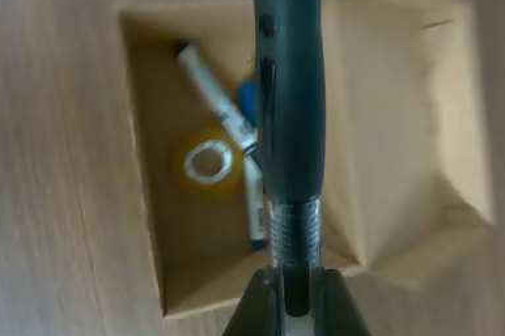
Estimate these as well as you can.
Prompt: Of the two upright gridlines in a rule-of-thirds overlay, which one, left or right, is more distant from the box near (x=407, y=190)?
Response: left

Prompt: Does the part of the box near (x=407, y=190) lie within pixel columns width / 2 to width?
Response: yes

